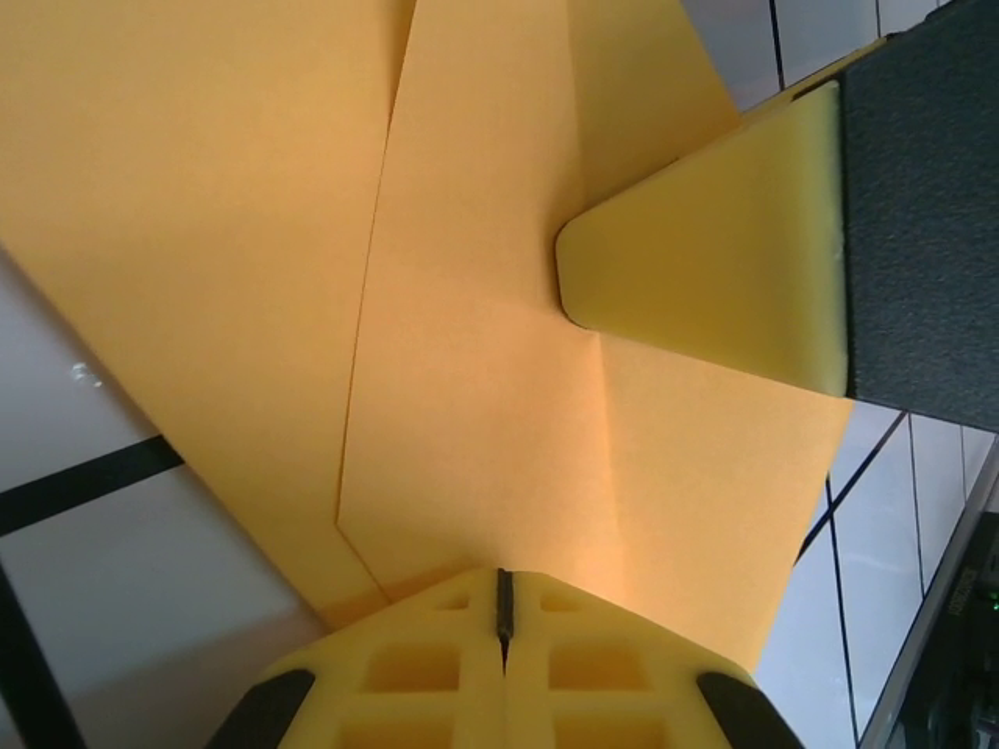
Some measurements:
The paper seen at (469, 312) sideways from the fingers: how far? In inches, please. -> The arm's lateral step to align the jaws with the paper seen at (469, 312) is 0.2in to the left.
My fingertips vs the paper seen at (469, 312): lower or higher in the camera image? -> The fingertips are lower in the camera image.
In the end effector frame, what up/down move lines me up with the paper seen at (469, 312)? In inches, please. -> On the wrist cam picture, the paper seen at (469, 312) is away from where the fingers aim, vertically, by 1.6in up.
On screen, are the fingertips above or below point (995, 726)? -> In the 2D image, the fingertips are above point (995, 726).
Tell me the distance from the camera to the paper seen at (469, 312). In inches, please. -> The estimated depth of the paper seen at (469, 312) from the camera is 3.7in.
